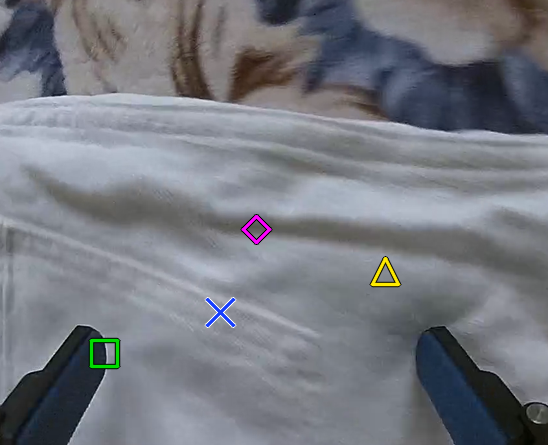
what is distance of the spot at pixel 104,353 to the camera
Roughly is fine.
107mm
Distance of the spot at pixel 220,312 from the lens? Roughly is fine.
118mm
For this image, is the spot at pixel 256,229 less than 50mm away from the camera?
nope
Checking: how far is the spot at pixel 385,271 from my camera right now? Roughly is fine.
113mm
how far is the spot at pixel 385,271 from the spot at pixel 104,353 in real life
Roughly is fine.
86mm
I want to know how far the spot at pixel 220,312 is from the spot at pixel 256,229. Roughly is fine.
27mm
